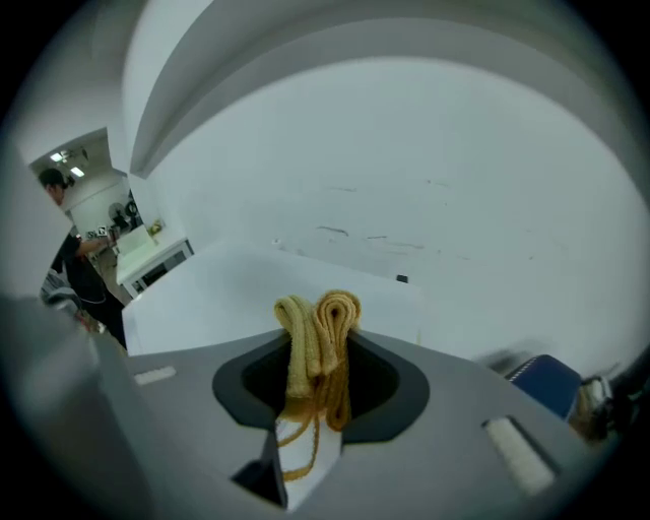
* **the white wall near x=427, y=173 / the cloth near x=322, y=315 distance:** 0.280 m
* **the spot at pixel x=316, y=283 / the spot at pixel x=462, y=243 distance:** 0.289 m
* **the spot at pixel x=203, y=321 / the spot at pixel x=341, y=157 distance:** 0.353 m
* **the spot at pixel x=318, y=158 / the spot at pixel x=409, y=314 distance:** 0.317 m
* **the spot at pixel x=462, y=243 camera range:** 0.239 m
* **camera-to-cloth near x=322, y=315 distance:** 0.090 m
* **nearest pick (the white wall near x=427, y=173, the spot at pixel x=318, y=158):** the white wall near x=427, y=173
